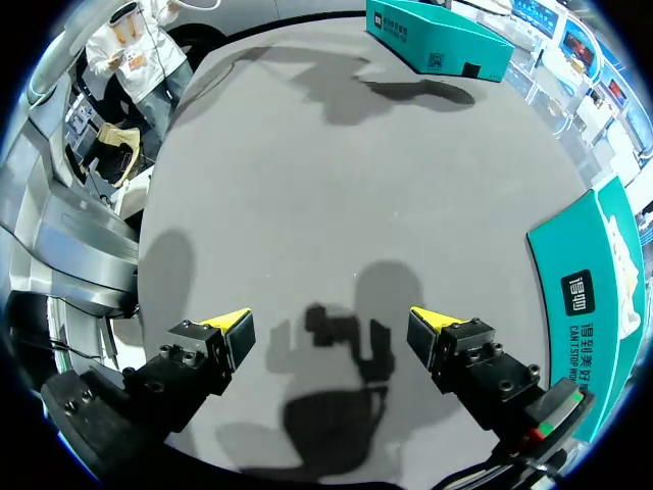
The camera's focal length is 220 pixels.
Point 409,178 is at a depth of 26.6 cm.
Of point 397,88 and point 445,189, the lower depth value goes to point 445,189.
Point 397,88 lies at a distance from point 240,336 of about 45.2 cm.
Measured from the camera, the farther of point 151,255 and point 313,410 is point 151,255.
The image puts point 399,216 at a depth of 24.9 cm.
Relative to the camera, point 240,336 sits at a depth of 8.7 cm.
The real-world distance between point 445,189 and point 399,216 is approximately 8.1 cm.
